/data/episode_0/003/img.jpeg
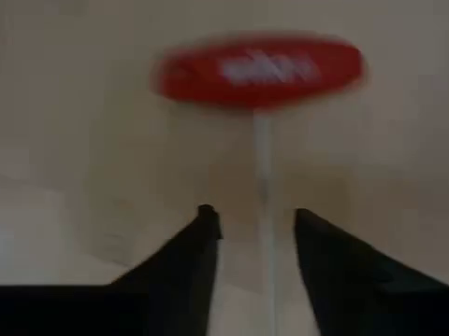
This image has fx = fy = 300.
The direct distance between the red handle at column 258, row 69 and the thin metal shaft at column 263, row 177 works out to 46 millimeters.
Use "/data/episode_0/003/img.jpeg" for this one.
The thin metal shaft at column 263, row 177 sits 135 millimeters from the camera.
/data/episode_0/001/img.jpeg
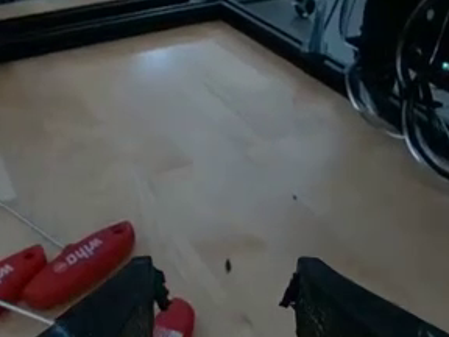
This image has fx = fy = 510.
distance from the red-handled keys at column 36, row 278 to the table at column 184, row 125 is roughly 198 millimeters
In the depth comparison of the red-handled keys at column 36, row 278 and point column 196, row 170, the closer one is the red-handled keys at column 36, row 278.
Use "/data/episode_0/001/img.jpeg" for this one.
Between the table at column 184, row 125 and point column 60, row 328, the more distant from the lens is the table at column 184, row 125.
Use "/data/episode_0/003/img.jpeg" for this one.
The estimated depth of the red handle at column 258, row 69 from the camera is 118 millimeters.
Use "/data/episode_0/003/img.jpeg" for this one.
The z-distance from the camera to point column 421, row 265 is 131 millimeters.
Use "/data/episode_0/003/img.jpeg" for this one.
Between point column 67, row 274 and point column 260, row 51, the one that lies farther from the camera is point column 67, row 274.
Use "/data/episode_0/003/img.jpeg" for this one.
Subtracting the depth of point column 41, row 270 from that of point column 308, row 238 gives -67 millimeters.
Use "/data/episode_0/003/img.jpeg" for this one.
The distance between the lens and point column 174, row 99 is 129 millimeters.
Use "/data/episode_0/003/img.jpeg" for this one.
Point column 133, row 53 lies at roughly 136 millimeters from the camera.
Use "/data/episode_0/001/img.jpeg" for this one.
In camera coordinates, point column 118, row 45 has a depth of 557 millimeters.
